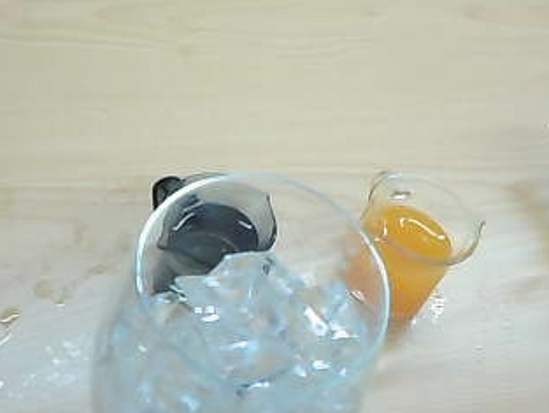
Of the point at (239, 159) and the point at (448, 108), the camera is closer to the point at (239, 159).
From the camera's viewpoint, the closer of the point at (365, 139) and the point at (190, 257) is the point at (190, 257).
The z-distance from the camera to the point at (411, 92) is 58 cm.
